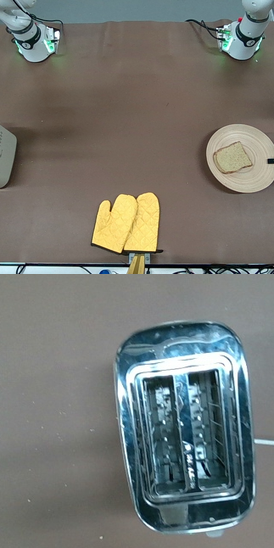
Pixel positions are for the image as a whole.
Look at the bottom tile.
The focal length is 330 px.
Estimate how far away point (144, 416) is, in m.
0.38
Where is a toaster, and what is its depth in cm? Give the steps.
Position in the image: (184, 461)
Edges: (176, 321), (195, 532)
Apparent size = sqrt((195 - 176)**2 + (532 - 321)**2) = 212 px
Real size ~ 24.7 cm
Distance from the camera = focal length * real size / apparent size = 330 * 24.7 / 212 = 38.4 cm
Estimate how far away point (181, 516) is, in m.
0.40
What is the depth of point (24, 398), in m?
0.56
